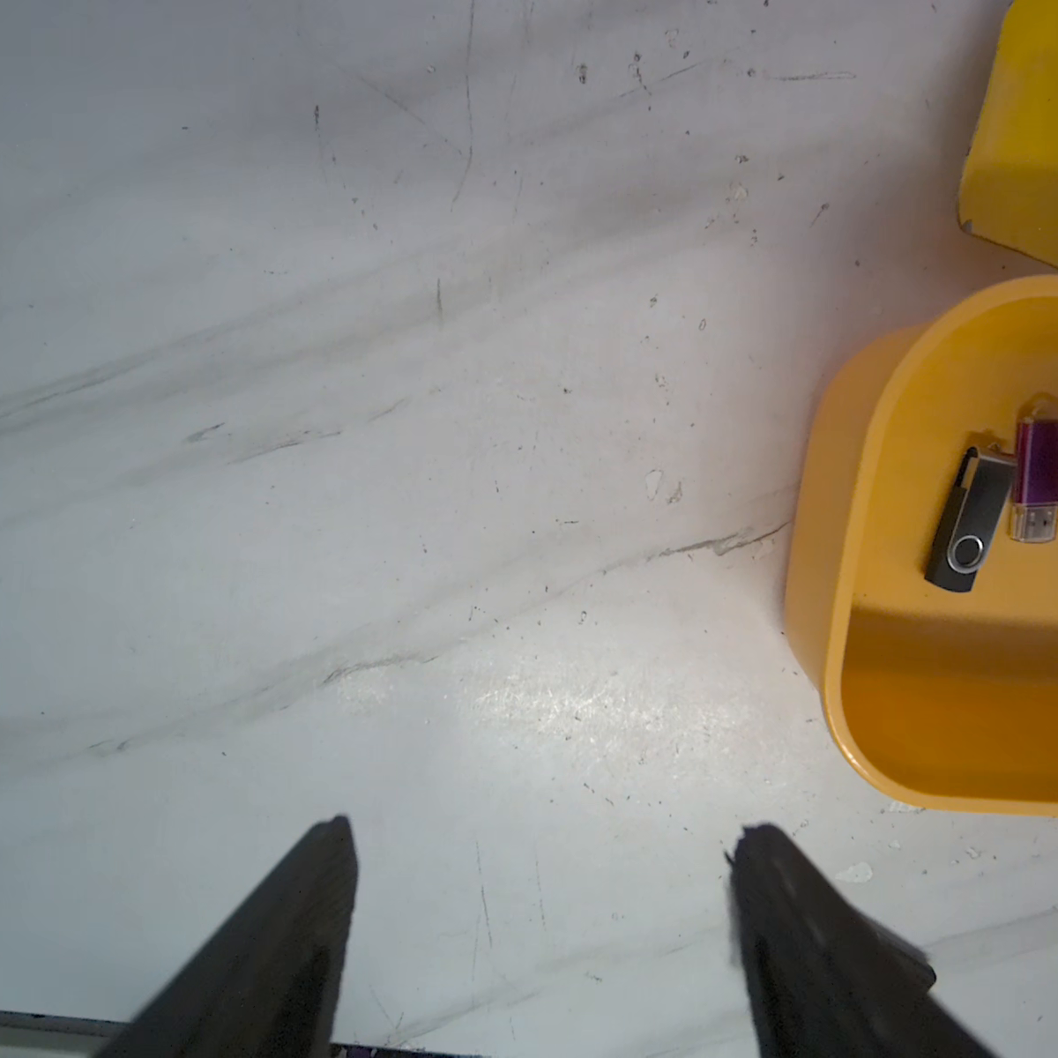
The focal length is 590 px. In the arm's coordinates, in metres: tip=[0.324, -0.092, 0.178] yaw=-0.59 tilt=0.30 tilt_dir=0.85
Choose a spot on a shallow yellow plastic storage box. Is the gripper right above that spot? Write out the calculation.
Shallow yellow plastic storage box: at (1017, 696)
Where the gripper would land: (541, 580)
Gap right in the picture ≈ 0.213 m
Gap up in the picture ≈ -0.051 m
Picture right, in the arm's axes = (cos(yaw), sin(yaw)) = (cos(-0.59), sin(-0.59)) = (0.831, -0.556)
Picture up, in the arm's axes = (-sin(yaw), cos(yaw)) = (0.556, 0.831)
Move = gap right × picture right + gap up × picture up = 0.213 × (0.831, -0.556) + (-0.051) × (0.556, 0.831) = (0.149, -0.161) m
Goal = tip + move = (0.324, -0.092) + (0.149, -0.161) = (0.473, -0.253) m
Length of the move = √(0.149² + (-0.161)²) = 0.219 m
Lined up (within 0.02 m)? 0.219 ≥ 0.02, so no
